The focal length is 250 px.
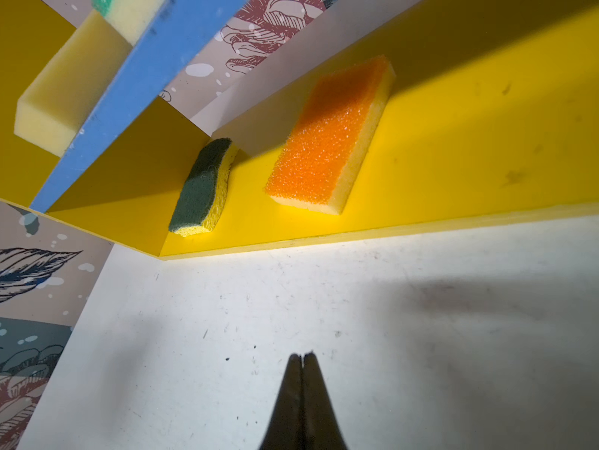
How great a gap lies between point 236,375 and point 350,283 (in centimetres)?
10.9

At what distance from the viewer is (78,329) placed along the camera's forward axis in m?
0.47

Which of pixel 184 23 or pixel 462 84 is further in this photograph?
pixel 462 84

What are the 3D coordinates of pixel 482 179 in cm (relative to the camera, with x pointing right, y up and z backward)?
(9.2, 2.2, -12.5)

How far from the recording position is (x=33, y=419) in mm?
422

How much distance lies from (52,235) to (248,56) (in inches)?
20.92

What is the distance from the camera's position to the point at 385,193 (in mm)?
158

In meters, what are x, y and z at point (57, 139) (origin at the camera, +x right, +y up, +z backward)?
(-0.177, 0.059, -0.187)

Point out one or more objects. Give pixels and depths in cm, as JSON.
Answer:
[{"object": "orange-topped sponge", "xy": [327, 136], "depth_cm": 18.6}, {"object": "wavy dark-green sponge", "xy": [201, 186], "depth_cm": 28.2}]

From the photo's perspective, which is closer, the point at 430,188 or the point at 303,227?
the point at 430,188

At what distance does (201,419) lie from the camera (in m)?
0.19

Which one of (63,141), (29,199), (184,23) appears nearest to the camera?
(184,23)

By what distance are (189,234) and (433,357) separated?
0.873 feet

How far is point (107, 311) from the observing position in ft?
1.35

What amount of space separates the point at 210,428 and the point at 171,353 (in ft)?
0.31

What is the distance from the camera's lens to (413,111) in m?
0.17

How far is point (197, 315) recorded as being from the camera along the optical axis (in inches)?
9.85

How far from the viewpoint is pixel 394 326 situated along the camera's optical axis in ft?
0.44
